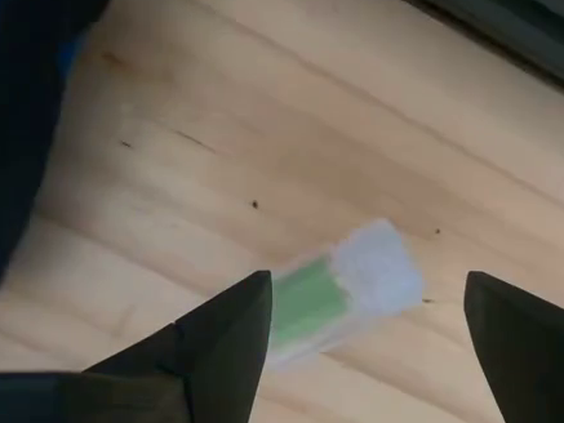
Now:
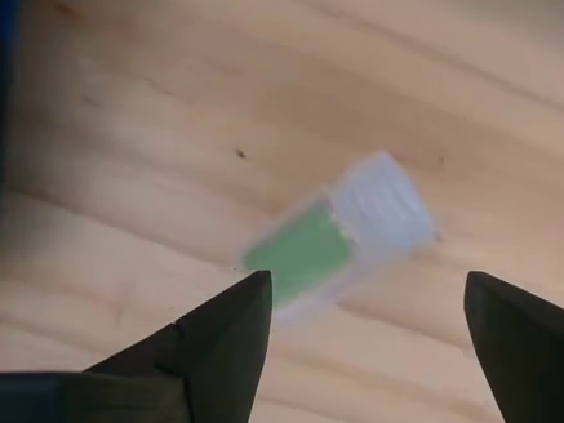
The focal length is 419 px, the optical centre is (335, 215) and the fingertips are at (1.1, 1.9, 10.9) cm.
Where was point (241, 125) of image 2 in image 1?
[258, 179]
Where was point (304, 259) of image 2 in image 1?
[302, 308]
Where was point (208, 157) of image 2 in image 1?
[223, 204]
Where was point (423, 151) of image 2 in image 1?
[421, 222]
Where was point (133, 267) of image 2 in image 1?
[135, 295]
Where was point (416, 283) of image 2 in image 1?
[403, 340]
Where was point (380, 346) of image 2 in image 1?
[362, 397]
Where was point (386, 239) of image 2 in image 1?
[380, 296]
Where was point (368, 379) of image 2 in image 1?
out of view
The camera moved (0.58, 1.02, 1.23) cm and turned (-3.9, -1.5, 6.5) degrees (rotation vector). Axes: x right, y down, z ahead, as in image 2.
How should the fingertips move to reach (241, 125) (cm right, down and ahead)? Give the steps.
In image 1: (258, 179)
Lens distortion: small
With the camera's turn undone = (258, 179) rotated by (3.9, 1.5, -6.5) degrees = (264, 159)
Parallax in y = 159 − 125 = 34 px
Pixels from centre = 159 − 215 = -56 px
Depth = (focal length × move down − pixels from centre × move ahead) ÷ parallax = (419 × 1.02 − (-56) × 1.23) ÷ 34 = (427.38 − (-68.88)) ÷ 34 = 496.26 ÷ 34 = 14.6 cm
Right of the camera = (x − centre x) × depth ÷ focal length = (241 − 335) × 14.6 ÷ 419 = -3.3 cm
Down from the camera = (y − centre y) × depth ÷ focal length = (125 − 215) × 14.6 ÷ 419 = -3.1 cm
Offset = (right, down, depth) − fingertips = (-3.3, -3.1, 14.6) − (1.1, 1.9, 10.9) = (-4.4, -5.0, 3.7) cm
Between the fingers? no
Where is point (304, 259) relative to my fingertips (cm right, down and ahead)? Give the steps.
In image 1: (302, 308)
Lens distortion: small
With the camera's turn undone = (302, 308) rotated by (3.9, 1.5, -6.5) degrees = (322, 281)
Parallax in y = 281 − 259 = 22 px
Pixels from centre = 281 − 215 = 66 px
Depth = (focal length × move down − pixels from centre × move ahead) ÷ parallax = (419 × 1.02 − 66 × 1.23) ÷ 22 = (427.38 − 81.18) ÷ 22 = 346.2 ÷ 22 = 15.7 cm
Right of the camera = (x − centre x) × depth ÷ focal length = (304 − 335) × 15.7 ÷ 419 = -1.2 cm
Down from the camera = (y − centre y) × depth ÷ focal length = (259 − 215) × 15.7 ÷ 419 = 1.6 cm
Offset = (right, down, depth) − fingertips = (-1.2, 1.6, 15.7) − (1.1, 1.9, 10.9) = (-2.3, -0.3, 4.8) cm
Between the fingers? no
